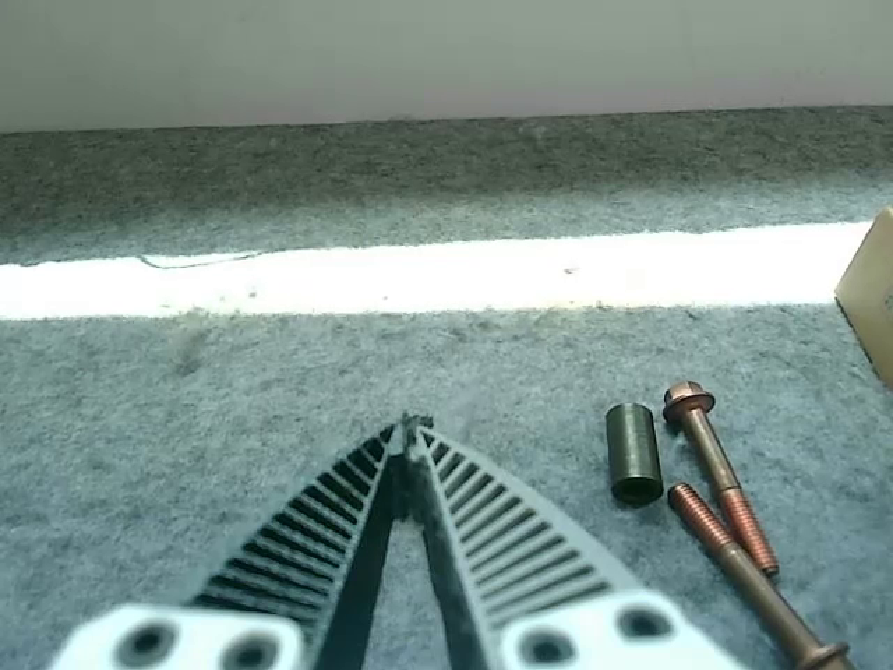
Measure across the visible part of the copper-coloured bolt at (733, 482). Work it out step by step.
Actual size ≈ 6.8 cm
Edges: (675, 384), (774, 551)
Size in pixels = √((774 - 675)² + (551 - 384)²) = 194 px
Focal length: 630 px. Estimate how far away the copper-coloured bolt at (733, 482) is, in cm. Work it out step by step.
Depth = focal length × actual size / size in pixels = 630 × 6.8 / 194 = 22.1 cm
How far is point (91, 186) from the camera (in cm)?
37.1
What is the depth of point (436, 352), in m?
0.279
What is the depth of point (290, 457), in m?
0.238
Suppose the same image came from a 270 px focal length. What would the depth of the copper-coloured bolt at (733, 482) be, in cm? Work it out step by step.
Depth = focal length × actual size / size in pixels = 270 × 6.8 / 194 = 9.5 cm
